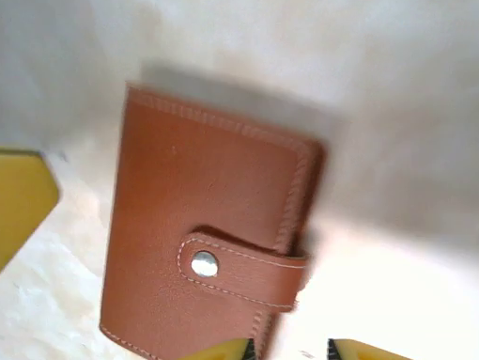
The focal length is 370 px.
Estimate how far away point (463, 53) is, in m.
0.11
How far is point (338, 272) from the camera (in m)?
0.14
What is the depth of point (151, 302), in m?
0.15
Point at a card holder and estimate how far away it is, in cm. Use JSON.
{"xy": [216, 187], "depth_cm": 12.9}
